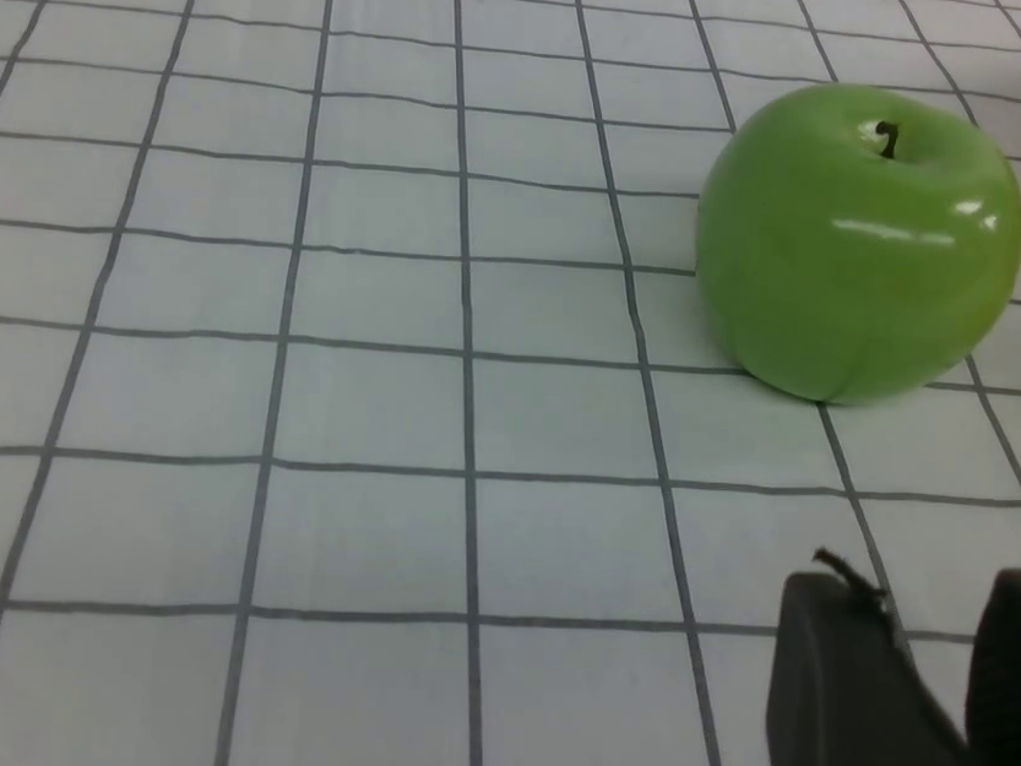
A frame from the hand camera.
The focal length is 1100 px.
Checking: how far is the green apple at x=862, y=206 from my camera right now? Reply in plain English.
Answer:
The green apple at x=862, y=206 sits 0.249m from the camera.
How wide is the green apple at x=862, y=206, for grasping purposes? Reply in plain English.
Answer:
From the image, the width of the green apple at x=862, y=206 is estimated at 0.076m.
